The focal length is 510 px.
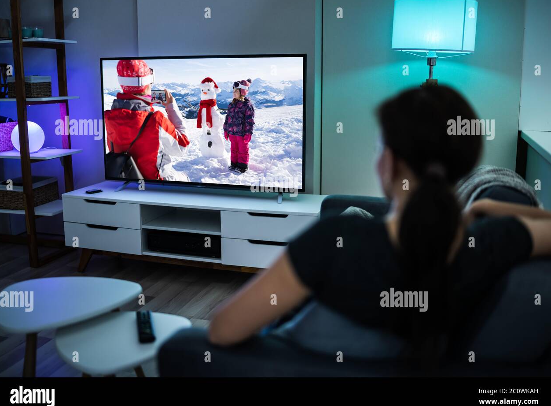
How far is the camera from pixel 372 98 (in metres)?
3.23

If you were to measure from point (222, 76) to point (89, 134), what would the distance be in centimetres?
132

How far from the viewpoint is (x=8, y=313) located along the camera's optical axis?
177 centimetres

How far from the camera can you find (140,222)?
131 inches

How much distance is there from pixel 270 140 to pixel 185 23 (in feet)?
3.44

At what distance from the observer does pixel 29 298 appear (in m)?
1.90

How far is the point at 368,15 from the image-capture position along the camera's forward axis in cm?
314

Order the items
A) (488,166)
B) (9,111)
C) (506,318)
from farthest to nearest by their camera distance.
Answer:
(9,111), (488,166), (506,318)

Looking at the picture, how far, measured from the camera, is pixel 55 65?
395 cm

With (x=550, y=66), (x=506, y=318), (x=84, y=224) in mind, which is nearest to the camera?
(x=506, y=318)

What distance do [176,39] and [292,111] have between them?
3.43ft

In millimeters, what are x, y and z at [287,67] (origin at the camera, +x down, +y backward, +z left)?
(-818, -3091, -73)

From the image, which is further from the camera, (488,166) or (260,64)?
(260,64)

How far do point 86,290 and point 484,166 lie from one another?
5.36 feet

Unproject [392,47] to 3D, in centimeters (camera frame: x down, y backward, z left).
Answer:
(-86, -285, -65)

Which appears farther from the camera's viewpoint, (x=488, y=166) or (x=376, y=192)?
(x=376, y=192)

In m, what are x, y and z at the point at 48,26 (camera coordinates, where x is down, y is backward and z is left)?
(-1.36, -3.95, 1.75)

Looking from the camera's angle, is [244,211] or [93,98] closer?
[244,211]

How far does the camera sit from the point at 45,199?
12.8 feet

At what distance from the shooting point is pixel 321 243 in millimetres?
994

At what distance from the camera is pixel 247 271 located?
126 inches

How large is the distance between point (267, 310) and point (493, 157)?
250 cm

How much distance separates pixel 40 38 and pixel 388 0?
2364mm
